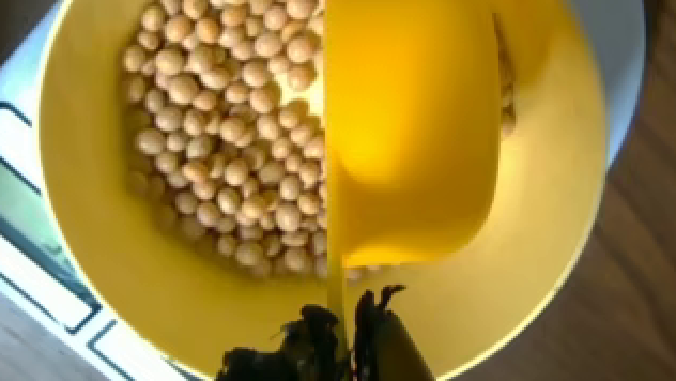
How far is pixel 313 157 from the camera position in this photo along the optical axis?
176 mm

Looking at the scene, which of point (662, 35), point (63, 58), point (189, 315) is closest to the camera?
point (63, 58)

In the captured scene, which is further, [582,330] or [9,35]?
[582,330]

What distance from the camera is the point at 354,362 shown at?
83 mm

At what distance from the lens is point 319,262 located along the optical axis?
0.610ft

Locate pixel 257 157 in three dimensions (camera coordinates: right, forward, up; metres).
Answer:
(-0.020, 0.176, 0.009)

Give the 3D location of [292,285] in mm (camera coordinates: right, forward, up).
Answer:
(-12, 184, -24)

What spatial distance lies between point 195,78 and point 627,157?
146mm

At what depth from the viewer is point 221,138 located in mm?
174

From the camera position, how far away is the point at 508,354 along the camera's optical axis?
262 millimetres

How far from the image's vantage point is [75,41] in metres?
0.147

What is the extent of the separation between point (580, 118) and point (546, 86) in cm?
1.1

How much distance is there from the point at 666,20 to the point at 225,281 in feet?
0.512

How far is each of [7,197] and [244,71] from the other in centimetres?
10.3

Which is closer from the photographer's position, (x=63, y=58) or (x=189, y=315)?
(x=63, y=58)

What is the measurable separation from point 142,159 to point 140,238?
0.065 ft

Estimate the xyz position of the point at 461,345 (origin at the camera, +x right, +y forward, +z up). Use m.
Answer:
(0.028, 0.164, -0.035)

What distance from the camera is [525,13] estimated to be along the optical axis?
0.149 metres

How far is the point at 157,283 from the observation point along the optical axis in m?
0.168

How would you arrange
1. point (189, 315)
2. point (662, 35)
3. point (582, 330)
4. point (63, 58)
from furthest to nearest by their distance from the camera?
1. point (582, 330)
2. point (662, 35)
3. point (189, 315)
4. point (63, 58)

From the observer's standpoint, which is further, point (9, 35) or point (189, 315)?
point (9, 35)

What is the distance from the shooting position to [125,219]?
16.9cm

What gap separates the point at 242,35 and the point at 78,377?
0.549 feet
